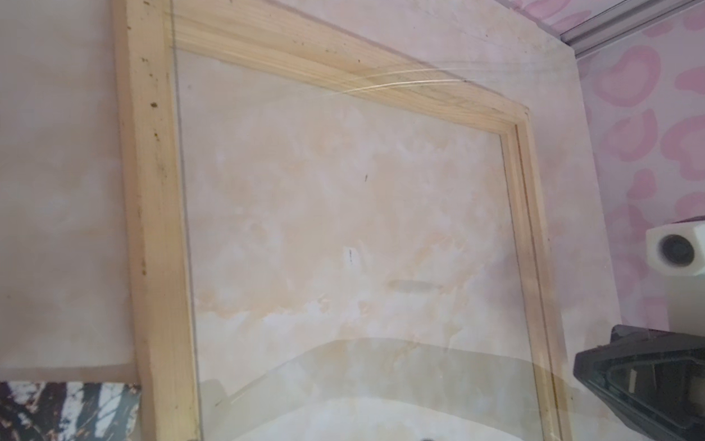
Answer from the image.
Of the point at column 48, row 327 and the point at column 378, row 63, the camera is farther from the point at column 378, row 63.
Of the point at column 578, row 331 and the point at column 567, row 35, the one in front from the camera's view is the point at column 578, row 331.
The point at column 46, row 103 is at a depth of 0.126 metres.
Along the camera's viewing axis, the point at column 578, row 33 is 0.584 metres out.
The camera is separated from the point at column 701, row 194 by 0.530 metres.
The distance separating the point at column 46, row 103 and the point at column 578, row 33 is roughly 0.650 metres.
